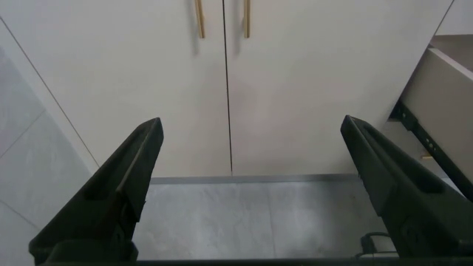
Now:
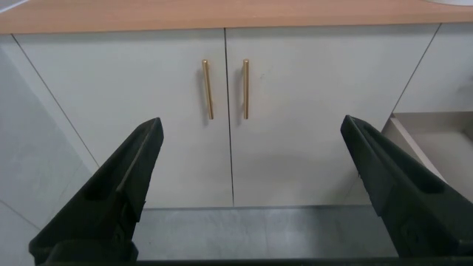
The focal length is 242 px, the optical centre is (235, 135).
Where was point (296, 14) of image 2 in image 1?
out of view
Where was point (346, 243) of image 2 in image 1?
[364, 219]
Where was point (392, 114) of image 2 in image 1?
[430, 41]
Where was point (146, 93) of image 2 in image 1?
out of view
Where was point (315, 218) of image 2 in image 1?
[325, 192]
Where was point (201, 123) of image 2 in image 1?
[191, 53]
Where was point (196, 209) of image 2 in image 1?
[190, 183]
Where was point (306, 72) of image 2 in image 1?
out of view
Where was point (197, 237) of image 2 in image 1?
[190, 213]
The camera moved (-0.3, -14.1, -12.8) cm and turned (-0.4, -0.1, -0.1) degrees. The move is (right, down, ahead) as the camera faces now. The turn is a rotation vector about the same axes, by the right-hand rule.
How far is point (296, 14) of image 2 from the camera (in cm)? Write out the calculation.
Same point in image 1: out of view, so can't triangulate
Estimated depth ≈ 42.9 cm
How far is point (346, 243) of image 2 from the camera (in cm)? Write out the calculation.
Same point in image 1: (364, 219)
Lens distortion: small
Without the rotation = (364, 219) rotated by (0.4, 0.1, 0.1) degrees = (364, 217)
Shift in y = 217 - 243 = -26 px
Pixels from centre = 217 - 135 = 82 px
Depth = (focal length * move down - pixels from centre * move ahead) / shift = (242 * (-14.1) - 82 * (-12.8)) / (-26) = (-3412.2 - (-1049.6)) / (-26) = -2362.6 / (-26) = 90.9 cm
